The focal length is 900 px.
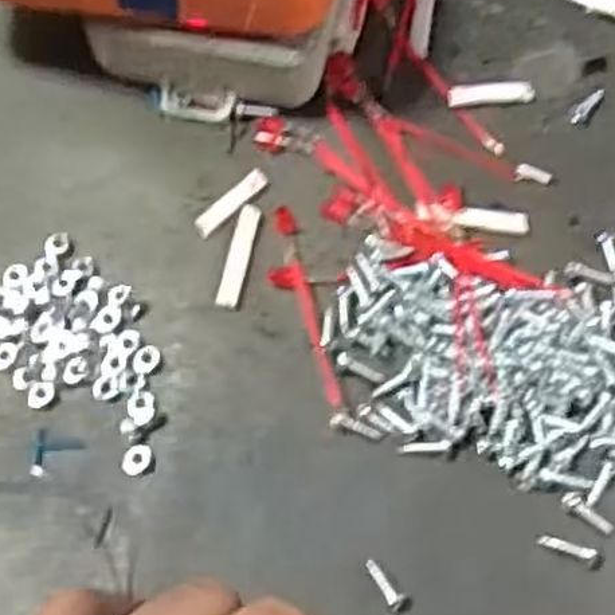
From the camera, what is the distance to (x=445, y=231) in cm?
27.4

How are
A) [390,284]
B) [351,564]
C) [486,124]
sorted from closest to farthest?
[351,564] < [390,284] < [486,124]

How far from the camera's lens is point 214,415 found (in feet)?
0.843

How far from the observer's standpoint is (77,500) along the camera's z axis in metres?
0.249

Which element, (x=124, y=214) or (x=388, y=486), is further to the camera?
(x=124, y=214)

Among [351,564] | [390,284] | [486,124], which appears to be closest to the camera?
[351,564]

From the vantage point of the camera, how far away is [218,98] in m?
0.294

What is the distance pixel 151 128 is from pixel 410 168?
0.283ft

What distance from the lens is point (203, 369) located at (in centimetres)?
26.3

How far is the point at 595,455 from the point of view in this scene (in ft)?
0.816

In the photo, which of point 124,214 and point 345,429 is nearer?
point 345,429

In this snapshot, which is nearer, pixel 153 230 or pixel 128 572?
pixel 128 572

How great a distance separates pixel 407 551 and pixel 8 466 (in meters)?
0.112

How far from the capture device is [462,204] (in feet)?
0.917

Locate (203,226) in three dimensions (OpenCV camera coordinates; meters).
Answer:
(-0.032, -0.025, 0.277)

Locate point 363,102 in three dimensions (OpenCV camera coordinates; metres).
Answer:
(0.018, -0.067, 0.292)

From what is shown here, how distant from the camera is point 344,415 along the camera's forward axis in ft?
0.828

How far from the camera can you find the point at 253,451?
0.828ft

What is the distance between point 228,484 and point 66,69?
0.507 ft

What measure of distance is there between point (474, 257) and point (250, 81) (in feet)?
0.293

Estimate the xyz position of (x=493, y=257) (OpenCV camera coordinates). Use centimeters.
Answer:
(5.5, -1.5, 27.1)

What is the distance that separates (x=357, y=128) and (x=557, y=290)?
0.266 feet

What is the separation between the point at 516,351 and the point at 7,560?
0.150 metres
